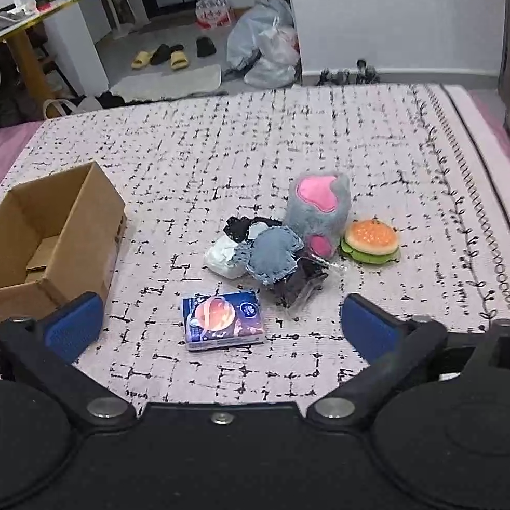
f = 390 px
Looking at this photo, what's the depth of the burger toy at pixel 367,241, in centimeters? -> It's about 36.5 cm away.
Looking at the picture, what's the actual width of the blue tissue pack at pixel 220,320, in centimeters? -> Close to 6.9 cm.
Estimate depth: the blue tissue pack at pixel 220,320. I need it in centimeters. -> It's 33.7 cm away.
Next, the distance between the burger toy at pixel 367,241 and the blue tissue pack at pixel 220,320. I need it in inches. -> Estimated: 6.4 in.
